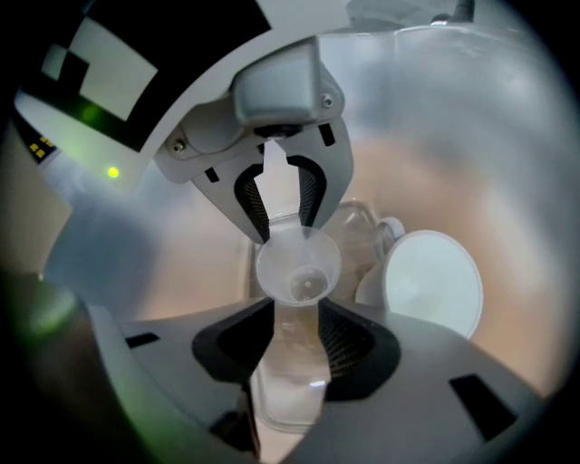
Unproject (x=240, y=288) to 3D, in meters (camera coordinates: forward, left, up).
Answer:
(0.198, 0.089, -0.092)

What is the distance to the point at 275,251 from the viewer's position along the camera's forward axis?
114mm

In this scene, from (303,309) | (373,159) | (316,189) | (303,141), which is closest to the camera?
(303,141)

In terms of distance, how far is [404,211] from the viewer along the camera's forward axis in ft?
0.668

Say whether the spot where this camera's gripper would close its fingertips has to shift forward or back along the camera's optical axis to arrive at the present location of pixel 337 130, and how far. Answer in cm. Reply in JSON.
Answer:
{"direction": "back", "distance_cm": 2.7}

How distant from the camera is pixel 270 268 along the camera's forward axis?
110 mm

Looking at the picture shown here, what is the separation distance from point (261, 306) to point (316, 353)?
0.133 m

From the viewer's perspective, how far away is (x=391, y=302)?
0.064 metres

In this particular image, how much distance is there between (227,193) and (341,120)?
10.0 cm

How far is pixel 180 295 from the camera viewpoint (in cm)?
21.2

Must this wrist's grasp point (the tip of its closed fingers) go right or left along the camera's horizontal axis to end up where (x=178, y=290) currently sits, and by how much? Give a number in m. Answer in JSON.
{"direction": "left", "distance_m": 0.242}

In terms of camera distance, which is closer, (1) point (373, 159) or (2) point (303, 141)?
(2) point (303, 141)

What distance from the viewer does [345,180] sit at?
0.105m

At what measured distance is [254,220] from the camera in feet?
0.396

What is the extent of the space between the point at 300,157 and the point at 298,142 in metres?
0.011

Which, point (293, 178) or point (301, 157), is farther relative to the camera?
point (293, 178)

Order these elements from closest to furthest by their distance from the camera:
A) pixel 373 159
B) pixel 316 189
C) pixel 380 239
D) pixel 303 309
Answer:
pixel 316 189
pixel 380 239
pixel 303 309
pixel 373 159

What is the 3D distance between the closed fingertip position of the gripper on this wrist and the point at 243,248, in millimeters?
161

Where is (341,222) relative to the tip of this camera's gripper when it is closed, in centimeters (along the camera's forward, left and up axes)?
(10.9, -8.0, 6.7)

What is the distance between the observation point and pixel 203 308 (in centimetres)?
19.0

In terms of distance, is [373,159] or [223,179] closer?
[223,179]

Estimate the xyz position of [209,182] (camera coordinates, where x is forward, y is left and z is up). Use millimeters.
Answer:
(92, 67, 38)

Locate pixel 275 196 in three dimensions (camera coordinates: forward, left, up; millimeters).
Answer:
(296, 46, 78)

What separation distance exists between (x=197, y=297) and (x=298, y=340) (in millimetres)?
195

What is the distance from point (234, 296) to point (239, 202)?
163 mm

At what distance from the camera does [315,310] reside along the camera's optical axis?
16.0 centimetres

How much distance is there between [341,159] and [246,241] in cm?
20.8
